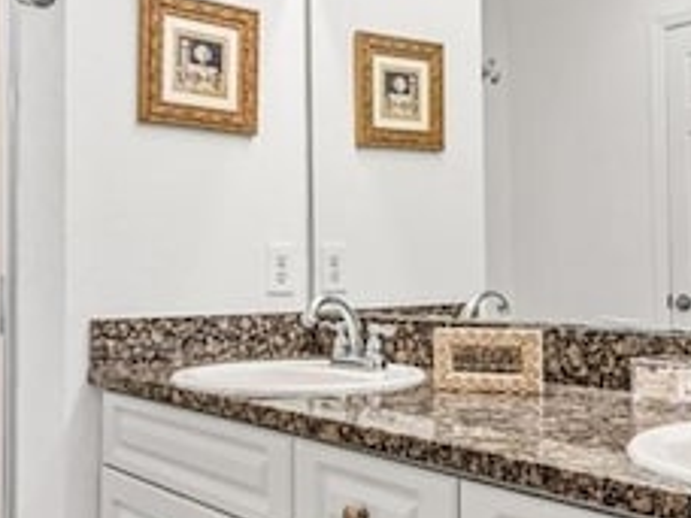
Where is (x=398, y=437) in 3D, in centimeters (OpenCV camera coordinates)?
(6, 22, 116)

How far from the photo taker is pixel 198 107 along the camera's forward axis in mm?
2116

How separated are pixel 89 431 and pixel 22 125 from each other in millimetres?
636

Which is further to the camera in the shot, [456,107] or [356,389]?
[456,107]

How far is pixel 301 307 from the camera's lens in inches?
88.8

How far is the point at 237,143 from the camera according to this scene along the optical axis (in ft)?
7.23

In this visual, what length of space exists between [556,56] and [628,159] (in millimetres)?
253

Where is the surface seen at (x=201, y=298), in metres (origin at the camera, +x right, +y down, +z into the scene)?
(-0.31, 0.09, 2.11)

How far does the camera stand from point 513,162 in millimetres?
1858

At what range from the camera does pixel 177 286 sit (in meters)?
2.08

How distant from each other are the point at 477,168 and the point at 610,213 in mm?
345

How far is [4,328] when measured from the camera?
6.64 feet

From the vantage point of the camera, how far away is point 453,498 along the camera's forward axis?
3.59 feet

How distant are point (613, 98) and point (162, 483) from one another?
102cm

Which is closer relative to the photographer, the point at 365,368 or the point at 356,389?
the point at 356,389

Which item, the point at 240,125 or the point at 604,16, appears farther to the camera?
the point at 240,125

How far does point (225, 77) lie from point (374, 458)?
1.20 metres

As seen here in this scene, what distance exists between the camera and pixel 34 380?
76.2 inches

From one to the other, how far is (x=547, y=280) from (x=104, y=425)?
904mm

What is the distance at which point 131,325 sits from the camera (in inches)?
78.7

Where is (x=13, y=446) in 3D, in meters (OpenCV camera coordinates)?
(-0.68, 0.39, 1.98)
